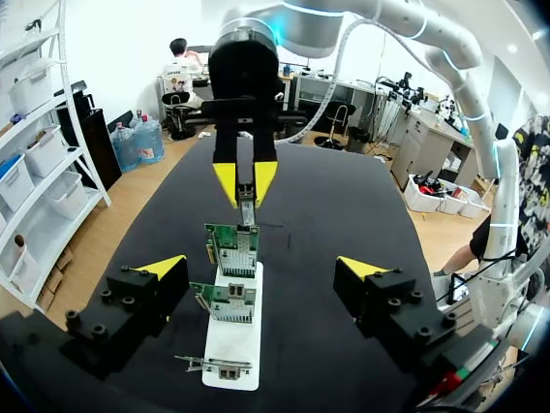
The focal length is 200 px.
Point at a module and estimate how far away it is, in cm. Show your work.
Pixel: (232, 243)
Endpoints: (207, 250), (257, 252)
Size in pixels = √((257 − 207)² + (252 − 250)²) = 50 px
Physical size ≈ 6.6 cm
Distance from the camera = focal length × physical size / size in pixels = 200 × 6.6 / 50 = 26.4 cm
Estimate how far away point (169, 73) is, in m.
1.846
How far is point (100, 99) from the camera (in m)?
1.482
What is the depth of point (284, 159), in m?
0.624
